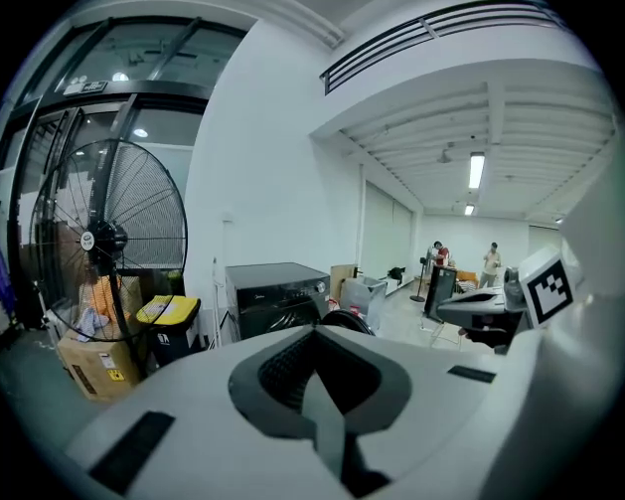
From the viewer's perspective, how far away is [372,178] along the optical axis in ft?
9.155

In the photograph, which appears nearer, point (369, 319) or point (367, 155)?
point (369, 319)

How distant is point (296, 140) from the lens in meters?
1.567

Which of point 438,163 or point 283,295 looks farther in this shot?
point 438,163

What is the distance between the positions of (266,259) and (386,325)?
7.632 feet

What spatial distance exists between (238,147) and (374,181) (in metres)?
2.672

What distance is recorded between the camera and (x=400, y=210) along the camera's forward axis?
4.257 meters

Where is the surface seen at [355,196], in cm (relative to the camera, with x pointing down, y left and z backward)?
(-89.1, -70.8, -237.6)

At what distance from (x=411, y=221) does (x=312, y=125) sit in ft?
17.020

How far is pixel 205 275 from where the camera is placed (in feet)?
3.718

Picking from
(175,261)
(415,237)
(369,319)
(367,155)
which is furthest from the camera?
(415,237)

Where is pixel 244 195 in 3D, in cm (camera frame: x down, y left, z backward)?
(-51.4, 63.0, -129.7)

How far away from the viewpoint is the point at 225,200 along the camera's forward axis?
1.189 metres

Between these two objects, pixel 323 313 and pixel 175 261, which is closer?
pixel 323 313

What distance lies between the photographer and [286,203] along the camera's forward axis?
1588mm

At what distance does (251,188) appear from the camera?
1.328 metres

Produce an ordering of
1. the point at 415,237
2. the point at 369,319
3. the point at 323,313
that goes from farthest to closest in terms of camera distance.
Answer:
the point at 415,237 > the point at 369,319 > the point at 323,313

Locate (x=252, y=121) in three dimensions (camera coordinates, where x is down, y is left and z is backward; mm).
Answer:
(-1320, 607, -1214)

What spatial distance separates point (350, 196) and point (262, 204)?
1457 mm

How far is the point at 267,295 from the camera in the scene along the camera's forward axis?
2.363 feet

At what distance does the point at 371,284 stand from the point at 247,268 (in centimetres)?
197.8

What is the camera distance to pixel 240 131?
116.4 cm

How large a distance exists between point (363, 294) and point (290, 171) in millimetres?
1803
